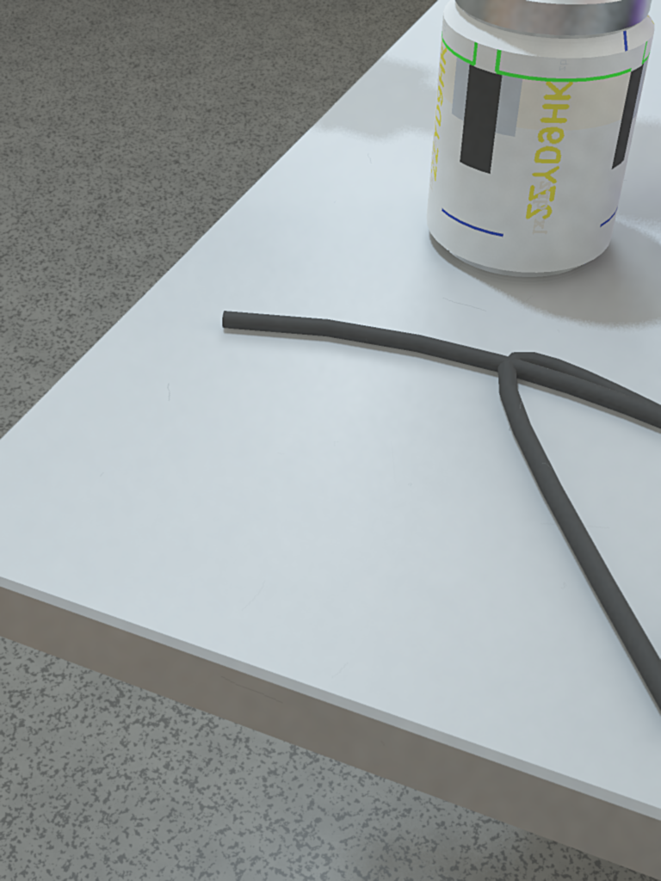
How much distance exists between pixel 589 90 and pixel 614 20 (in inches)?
0.99

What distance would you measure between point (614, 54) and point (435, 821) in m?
0.863

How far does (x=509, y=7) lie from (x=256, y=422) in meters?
0.175

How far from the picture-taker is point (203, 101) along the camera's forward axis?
7.785 feet

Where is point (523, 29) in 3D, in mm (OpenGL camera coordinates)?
(70, 148, -397)

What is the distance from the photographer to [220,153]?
2188mm

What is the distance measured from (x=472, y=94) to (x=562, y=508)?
171mm

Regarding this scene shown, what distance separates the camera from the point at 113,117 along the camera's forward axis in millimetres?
2306

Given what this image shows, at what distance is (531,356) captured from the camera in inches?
16.15

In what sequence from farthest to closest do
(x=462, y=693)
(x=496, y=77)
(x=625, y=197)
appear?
(x=625, y=197) > (x=496, y=77) > (x=462, y=693)

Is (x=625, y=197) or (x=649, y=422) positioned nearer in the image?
(x=649, y=422)

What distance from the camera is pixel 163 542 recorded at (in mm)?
343

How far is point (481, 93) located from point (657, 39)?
12.42 inches

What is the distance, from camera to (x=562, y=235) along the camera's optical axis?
44.6 centimetres

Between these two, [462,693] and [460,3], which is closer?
[462,693]

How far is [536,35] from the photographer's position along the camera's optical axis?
398 millimetres

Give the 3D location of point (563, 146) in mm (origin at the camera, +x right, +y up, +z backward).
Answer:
(89, 112, -420)

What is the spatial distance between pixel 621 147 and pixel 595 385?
0.105 meters

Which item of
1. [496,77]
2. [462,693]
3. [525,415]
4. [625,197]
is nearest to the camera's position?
[462,693]

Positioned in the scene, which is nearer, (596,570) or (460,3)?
(596,570)

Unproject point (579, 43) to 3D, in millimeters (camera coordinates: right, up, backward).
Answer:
(90, 144, -398)

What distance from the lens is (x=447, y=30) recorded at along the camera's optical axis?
42.3 cm

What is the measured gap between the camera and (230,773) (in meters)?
1.127
